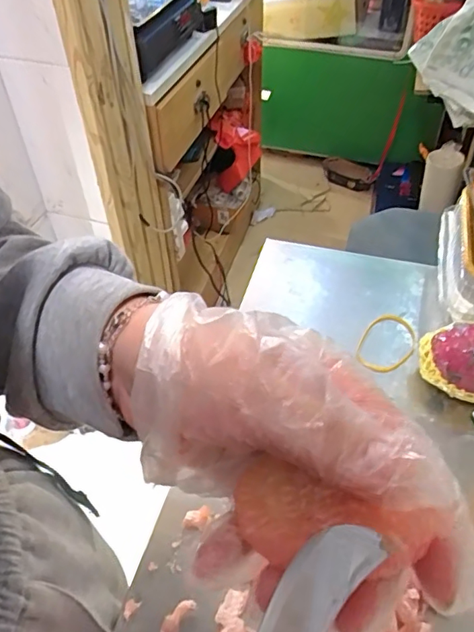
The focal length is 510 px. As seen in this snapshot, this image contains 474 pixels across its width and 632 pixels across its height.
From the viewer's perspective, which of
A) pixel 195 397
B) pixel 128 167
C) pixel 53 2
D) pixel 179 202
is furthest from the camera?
pixel 179 202

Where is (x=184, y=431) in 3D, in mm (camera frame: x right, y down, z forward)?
(-18, 39, 176)

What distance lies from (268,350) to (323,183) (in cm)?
212.5

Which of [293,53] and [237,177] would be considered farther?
[293,53]

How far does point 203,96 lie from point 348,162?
1.134m

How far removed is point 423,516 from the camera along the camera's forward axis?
144mm

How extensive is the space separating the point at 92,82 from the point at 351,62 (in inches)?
54.96

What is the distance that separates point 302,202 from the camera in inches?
84.98

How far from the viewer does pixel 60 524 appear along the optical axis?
1.301 feet

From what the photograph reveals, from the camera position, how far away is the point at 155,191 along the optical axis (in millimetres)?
1117

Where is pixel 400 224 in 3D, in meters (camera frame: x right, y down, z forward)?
(0.444, -0.250, 1.370)

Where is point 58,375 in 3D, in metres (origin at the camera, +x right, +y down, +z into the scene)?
(-0.081, 0.027, 0.237)

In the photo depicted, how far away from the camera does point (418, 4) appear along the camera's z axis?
158.3 centimetres

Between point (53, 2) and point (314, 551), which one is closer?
point (314, 551)

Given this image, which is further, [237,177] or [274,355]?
[237,177]

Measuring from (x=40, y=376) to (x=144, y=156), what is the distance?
2.906 feet

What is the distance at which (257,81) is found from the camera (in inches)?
64.89

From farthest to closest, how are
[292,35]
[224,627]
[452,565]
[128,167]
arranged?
[292,35]
[128,167]
[224,627]
[452,565]

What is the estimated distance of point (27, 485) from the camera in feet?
1.248

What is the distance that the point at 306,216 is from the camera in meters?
2.155

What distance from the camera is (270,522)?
16.6 centimetres

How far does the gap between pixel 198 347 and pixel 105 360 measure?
5.4 centimetres

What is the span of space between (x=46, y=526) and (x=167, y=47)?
3.139ft
